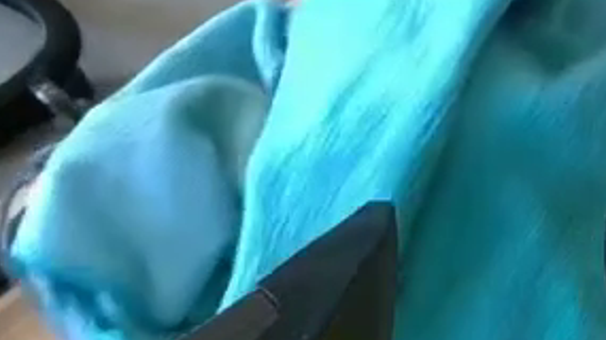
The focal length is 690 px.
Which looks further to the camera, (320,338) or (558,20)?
(558,20)

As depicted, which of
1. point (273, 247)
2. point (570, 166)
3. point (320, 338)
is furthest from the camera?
point (273, 247)

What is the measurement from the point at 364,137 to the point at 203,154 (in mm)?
67

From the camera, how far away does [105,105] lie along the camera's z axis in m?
0.269

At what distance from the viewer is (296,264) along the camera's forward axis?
84 millimetres

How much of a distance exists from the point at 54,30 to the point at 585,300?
1.303 metres

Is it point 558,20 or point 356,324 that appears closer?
point 356,324

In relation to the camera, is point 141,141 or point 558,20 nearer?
point 558,20

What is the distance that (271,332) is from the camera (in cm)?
6.8

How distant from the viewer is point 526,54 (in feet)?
0.663

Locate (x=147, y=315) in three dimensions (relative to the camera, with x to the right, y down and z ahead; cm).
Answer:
(-5.0, 4.8, 24.9)

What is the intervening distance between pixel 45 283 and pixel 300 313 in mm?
193

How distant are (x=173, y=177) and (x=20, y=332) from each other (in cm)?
16.5

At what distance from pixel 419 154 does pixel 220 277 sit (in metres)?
0.094

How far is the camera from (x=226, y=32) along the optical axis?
288 mm

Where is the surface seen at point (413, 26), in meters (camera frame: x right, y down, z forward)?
(0.035, -0.046, 0.215)

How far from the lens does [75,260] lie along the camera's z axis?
24.2 centimetres

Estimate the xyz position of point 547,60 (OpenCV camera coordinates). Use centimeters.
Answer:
(7.5, -3.4, 20.2)

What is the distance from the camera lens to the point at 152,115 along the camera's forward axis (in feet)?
0.833

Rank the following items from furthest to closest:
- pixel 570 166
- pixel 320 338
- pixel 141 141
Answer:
1. pixel 141 141
2. pixel 570 166
3. pixel 320 338

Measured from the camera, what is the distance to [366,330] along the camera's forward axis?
0.083 m

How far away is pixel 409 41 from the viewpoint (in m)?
0.213

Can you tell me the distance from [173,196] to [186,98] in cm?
3.7
